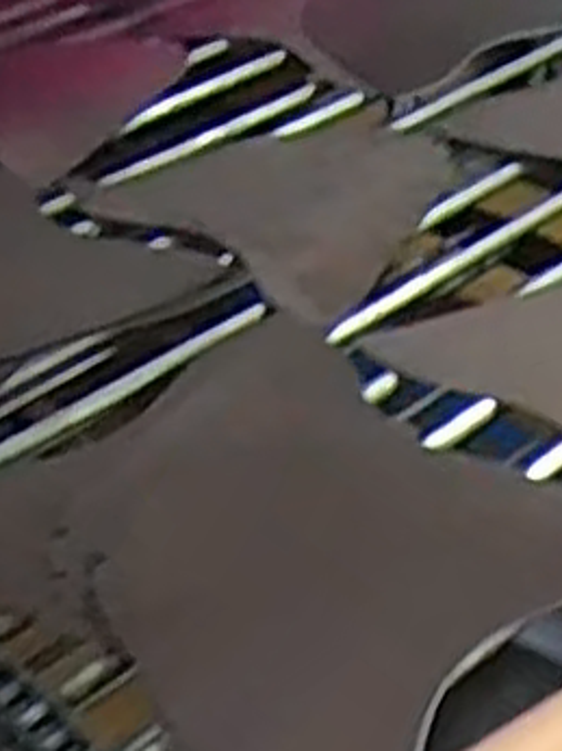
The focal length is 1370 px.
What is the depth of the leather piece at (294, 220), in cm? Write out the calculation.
Edges: (83, 203), (433, 203)
True size ≈ 24.7 cm
Apparent size = 433 - 83 = 350 px
Distance from the camera = focal length × true size / apparent size = 1370 × 24.7 / 350 = 96.7 cm
